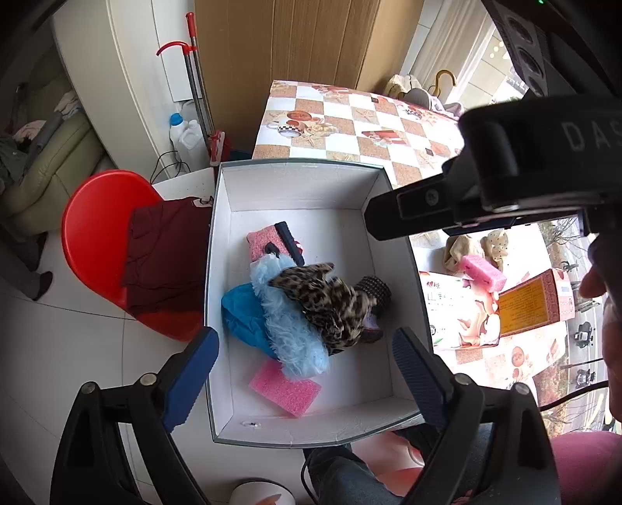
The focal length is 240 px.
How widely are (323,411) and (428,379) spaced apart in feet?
0.71

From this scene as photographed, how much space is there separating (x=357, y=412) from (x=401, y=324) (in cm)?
11.2

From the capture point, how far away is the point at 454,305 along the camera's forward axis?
0.25 metres

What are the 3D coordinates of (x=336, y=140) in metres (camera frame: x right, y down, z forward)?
(0.062, -0.245, 0.422)

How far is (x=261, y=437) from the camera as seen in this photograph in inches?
6.47

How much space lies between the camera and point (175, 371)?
0.248ft

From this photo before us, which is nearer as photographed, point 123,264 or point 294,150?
point 294,150

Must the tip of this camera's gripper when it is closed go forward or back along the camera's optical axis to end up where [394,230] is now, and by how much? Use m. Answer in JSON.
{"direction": "back", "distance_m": 0.042}

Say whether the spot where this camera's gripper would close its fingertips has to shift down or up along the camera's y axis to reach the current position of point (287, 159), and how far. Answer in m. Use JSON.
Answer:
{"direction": "up", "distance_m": 0.159}

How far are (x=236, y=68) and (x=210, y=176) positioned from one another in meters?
0.44

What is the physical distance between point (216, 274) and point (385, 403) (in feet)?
0.78

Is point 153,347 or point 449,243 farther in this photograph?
point 153,347

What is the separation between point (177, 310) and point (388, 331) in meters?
0.48

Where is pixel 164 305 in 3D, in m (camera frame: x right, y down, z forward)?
(-0.350, 0.101, 0.515)

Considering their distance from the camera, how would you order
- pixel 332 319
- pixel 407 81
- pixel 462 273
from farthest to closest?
pixel 407 81 > pixel 462 273 > pixel 332 319

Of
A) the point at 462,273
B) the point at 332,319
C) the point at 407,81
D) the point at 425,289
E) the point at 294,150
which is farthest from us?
the point at 407,81

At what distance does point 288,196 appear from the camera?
31.9 centimetres

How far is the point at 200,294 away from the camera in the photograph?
53.7cm

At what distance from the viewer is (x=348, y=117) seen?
0.46 m

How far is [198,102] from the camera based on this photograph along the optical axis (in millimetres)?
629

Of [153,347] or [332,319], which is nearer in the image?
[332,319]

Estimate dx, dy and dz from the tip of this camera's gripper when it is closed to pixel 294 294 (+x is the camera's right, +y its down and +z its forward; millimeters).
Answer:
(-9, -9, 77)

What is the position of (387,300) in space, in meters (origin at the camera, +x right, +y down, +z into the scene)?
(0.094, 0.040, 0.260)

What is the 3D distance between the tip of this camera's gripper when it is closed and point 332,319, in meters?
0.07

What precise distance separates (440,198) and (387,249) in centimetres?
22.7

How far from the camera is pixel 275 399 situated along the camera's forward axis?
23.5cm

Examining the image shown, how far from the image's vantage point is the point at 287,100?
0.46 meters
